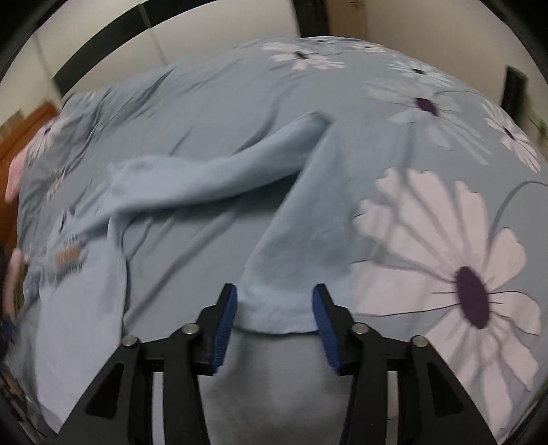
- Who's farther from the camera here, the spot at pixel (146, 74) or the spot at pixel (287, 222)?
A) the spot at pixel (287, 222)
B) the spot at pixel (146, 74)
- B) the spot at pixel (146, 74)
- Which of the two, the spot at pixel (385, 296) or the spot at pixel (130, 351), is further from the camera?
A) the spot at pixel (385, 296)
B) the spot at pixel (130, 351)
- A) the spot at pixel (385, 296)
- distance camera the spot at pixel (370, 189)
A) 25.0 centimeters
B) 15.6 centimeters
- B) 15.6 centimeters
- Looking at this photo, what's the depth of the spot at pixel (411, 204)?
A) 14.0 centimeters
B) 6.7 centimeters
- A) 14.0 centimeters
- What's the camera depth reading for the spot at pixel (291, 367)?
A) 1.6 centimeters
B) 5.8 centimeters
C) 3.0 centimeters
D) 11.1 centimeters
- D) 11.1 centimeters
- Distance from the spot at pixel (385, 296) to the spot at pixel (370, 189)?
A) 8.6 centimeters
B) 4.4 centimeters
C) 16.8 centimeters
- A) 8.6 centimeters
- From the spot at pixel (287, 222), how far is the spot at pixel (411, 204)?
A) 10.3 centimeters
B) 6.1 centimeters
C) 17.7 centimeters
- A) 10.3 centimeters
